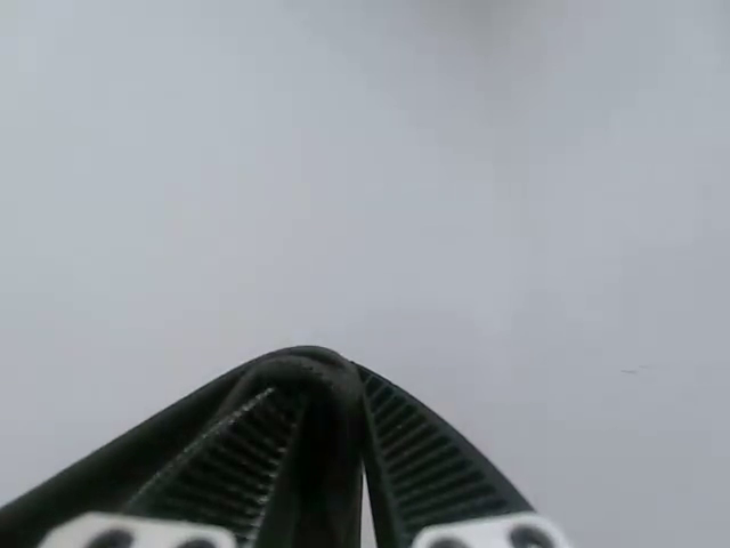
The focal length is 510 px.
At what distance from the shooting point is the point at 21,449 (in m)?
0.456

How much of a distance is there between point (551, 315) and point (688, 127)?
0.712ft

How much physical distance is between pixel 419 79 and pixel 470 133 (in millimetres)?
74

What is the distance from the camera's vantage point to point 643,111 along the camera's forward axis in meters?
0.498

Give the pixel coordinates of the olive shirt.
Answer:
[326, 434]

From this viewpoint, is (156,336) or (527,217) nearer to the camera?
(156,336)

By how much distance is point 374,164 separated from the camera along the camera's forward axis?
49.7 centimetres

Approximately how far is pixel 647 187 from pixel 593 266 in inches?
3.54

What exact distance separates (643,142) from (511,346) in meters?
0.235

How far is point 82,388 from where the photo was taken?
435mm

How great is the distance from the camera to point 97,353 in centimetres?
43.1

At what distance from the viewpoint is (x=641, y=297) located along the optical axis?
0.486m

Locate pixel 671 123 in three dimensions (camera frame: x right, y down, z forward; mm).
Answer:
(281, -143, 490)

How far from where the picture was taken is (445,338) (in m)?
0.495

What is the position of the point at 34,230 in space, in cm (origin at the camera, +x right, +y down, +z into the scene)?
(-27.6, -3.6, 41.7)

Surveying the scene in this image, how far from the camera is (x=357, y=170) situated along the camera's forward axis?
0.492 metres
